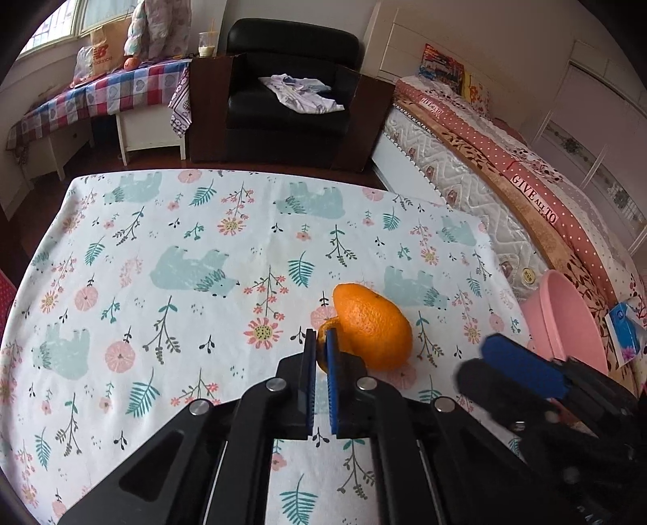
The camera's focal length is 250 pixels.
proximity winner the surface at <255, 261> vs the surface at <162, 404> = The surface at <162, 404>
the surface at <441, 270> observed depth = 220 mm
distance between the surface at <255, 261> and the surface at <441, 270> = 169 mm
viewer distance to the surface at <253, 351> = 138 mm
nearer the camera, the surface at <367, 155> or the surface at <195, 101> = The surface at <195, 101>
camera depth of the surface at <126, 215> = 167 mm
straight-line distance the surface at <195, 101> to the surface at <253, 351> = 1116 mm
